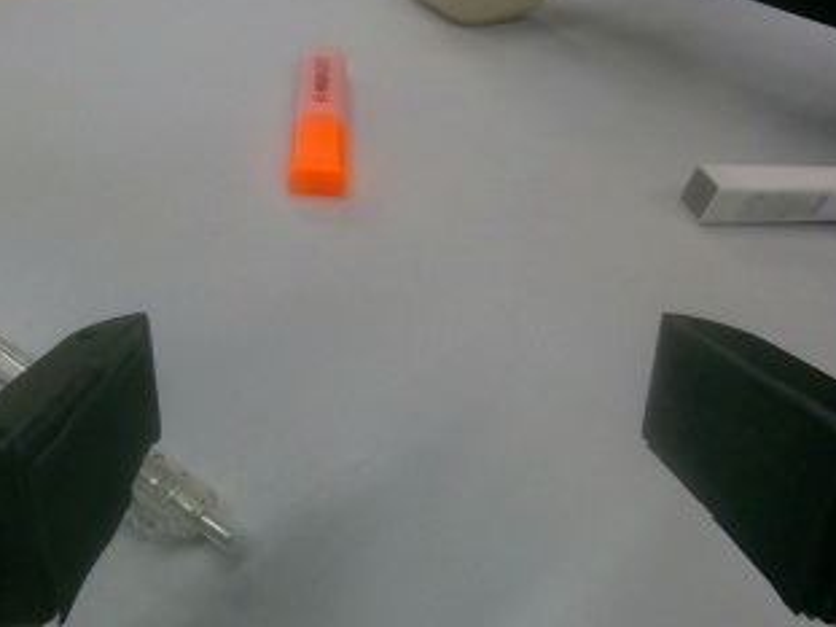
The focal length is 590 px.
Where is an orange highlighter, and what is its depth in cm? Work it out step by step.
Pixel: (318, 157)
Edge pixels: (294, 122), (345, 122)
Size in the image = 345 - 294 = 51 px
Physical size: about 2.2 cm
Depth = focal length * physical size / size in the image = 590 * 2.2 / 51 = 25.5 cm
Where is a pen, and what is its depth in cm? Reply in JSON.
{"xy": [170, 512], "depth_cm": 13.9}
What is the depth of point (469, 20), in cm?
39.1
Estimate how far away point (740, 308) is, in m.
0.22
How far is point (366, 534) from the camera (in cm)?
14.2
